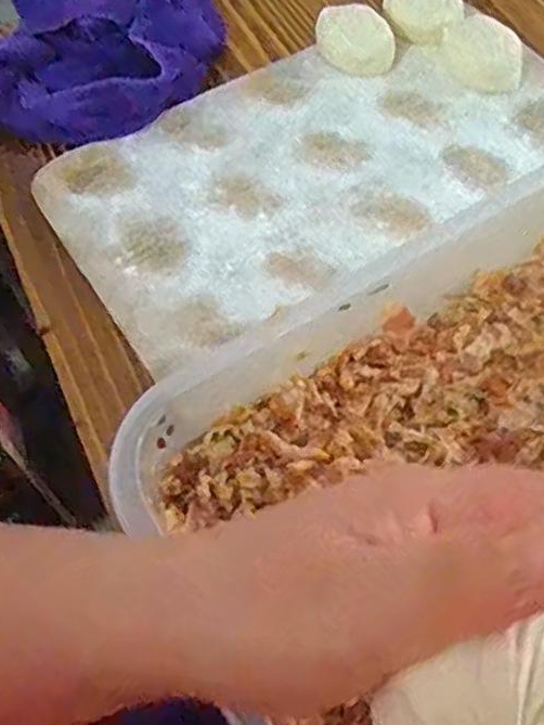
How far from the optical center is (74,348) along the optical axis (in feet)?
1.516

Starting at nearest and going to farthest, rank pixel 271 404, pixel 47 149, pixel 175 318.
pixel 271 404, pixel 175 318, pixel 47 149

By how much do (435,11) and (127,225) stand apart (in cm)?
30.5

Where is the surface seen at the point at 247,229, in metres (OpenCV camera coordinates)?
(-0.017, -0.093, 0.503)

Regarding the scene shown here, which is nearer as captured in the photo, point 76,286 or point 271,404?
point 271,404

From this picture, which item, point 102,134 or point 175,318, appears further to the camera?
point 102,134

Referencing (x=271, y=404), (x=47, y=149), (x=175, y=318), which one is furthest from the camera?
(x=47, y=149)

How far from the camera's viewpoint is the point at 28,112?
21.30 inches

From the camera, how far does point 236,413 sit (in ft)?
1.108

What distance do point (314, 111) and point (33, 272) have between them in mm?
247

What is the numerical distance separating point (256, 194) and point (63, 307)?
0.157 m

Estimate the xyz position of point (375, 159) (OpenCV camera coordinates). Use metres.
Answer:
(0.077, -0.151, 0.536)

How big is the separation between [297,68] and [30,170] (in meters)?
0.225

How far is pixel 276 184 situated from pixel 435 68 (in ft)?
0.548

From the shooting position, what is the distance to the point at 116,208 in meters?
0.513

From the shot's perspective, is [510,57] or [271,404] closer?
[271,404]

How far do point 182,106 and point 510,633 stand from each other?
1.629 ft

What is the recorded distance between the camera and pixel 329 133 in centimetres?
55.2

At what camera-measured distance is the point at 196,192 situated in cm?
52.1

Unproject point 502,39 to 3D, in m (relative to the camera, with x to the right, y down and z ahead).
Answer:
(0.182, -0.256, 0.567)

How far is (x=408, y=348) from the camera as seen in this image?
37.5 cm

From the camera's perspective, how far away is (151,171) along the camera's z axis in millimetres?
531

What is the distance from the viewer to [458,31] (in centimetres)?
56.9
